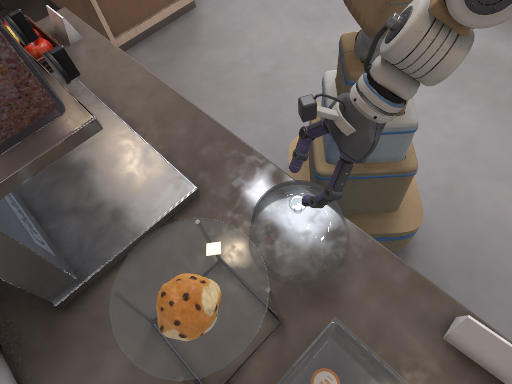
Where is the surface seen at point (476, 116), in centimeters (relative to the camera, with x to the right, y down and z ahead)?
(111.4, -38.1, 185.2)

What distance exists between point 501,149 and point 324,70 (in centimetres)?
100.2

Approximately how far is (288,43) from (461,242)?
1530 mm

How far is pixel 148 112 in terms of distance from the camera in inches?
36.27

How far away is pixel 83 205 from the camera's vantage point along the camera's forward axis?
2.496ft

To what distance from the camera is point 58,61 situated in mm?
499

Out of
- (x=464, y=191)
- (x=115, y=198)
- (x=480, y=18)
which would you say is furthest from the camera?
(x=464, y=191)

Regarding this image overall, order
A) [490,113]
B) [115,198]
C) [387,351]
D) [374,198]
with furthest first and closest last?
[490,113]
[374,198]
[115,198]
[387,351]

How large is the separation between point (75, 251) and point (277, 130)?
1.386 metres

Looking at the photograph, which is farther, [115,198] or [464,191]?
[464,191]

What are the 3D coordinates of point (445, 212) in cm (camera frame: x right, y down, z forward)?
(82.4, 8.9, 159.5)

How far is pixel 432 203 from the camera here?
162.3cm

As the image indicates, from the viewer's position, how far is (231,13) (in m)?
2.536

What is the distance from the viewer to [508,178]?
5.414ft

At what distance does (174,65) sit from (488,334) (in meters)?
2.212

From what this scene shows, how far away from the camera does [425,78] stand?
1.225 feet

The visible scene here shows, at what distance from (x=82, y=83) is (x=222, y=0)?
196.2 cm

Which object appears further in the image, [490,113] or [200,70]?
[200,70]

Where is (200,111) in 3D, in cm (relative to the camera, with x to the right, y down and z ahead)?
(-13.7, -19.9, 90.4)

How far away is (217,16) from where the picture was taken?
8.314 ft

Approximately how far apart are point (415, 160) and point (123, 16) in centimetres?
195.3

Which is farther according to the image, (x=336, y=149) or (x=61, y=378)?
(x=336, y=149)

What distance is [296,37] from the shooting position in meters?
2.327
